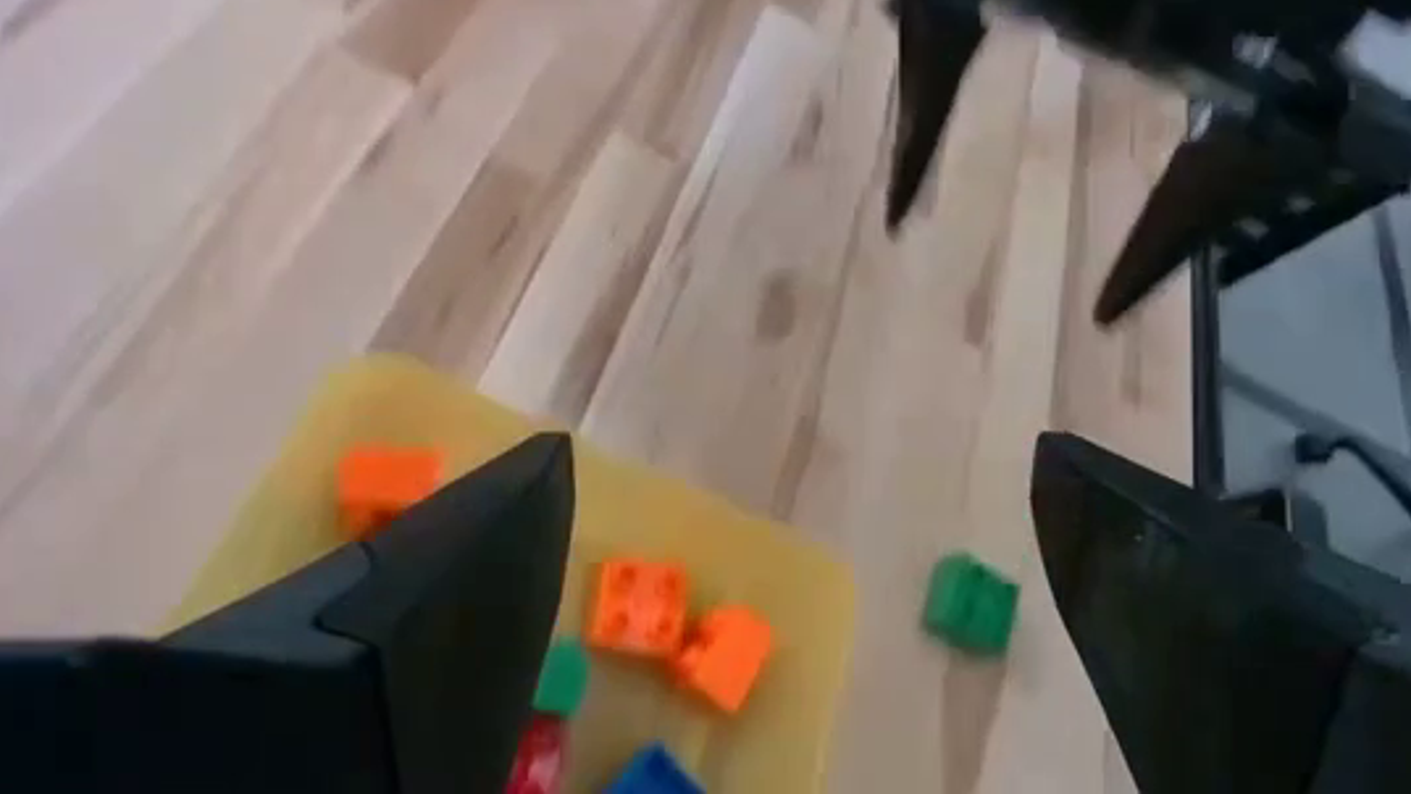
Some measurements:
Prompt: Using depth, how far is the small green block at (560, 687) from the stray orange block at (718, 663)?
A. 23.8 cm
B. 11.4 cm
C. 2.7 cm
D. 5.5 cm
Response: D. 5.5 cm

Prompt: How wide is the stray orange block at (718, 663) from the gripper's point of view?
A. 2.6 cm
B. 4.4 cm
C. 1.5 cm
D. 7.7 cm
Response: A. 2.6 cm

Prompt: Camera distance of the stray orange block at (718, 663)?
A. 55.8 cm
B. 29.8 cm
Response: B. 29.8 cm

